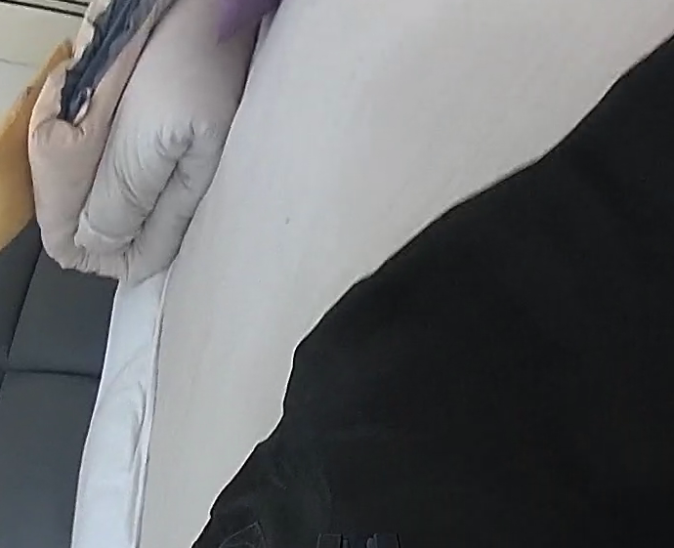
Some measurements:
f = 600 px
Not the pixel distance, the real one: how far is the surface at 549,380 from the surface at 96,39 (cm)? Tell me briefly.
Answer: Roughly 122.6 centimetres.
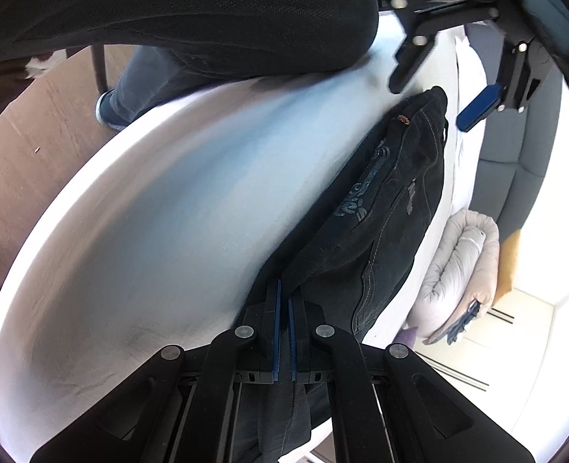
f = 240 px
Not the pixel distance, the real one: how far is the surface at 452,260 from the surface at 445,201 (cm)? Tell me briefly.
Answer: Roughly 34.6 centimetres.
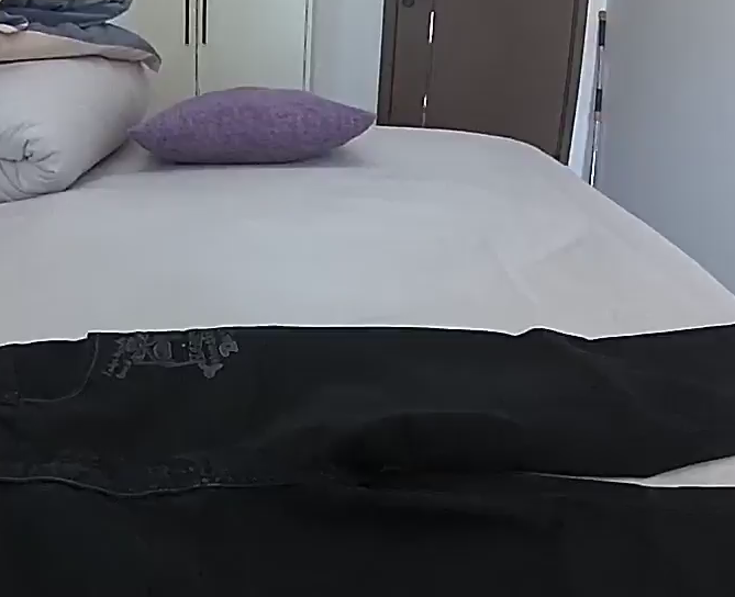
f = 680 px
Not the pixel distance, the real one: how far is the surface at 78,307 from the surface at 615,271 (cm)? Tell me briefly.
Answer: Roughly 61.4 centimetres.
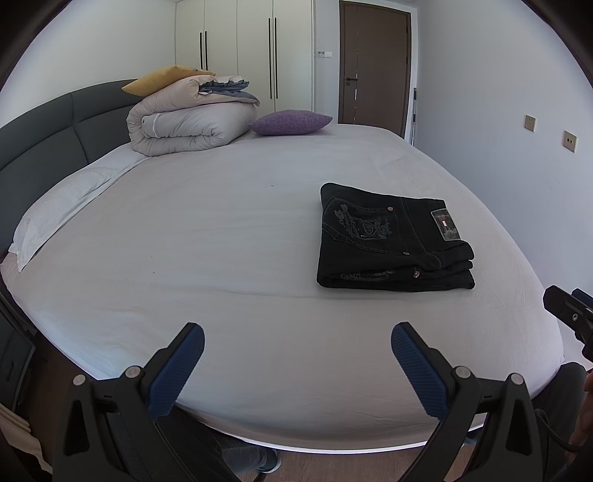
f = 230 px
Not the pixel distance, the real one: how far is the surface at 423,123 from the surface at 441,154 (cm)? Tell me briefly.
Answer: Roughly 70.4 centimetres.
